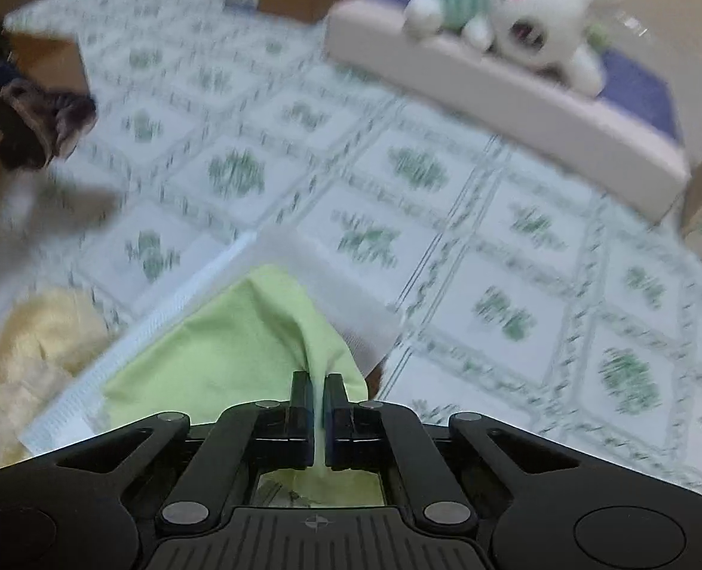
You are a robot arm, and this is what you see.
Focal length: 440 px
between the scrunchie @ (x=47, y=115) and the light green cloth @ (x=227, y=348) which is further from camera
scrunchie
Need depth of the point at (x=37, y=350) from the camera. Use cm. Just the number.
19.4
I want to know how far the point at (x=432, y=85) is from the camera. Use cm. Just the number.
36.4
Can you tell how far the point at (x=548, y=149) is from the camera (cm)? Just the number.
34.7
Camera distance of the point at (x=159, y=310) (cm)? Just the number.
20.5
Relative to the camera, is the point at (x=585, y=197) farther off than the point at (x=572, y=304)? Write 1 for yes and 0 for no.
1
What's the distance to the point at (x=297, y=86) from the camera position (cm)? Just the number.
36.7
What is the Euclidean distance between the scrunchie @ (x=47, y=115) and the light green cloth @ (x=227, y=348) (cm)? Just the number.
16.6
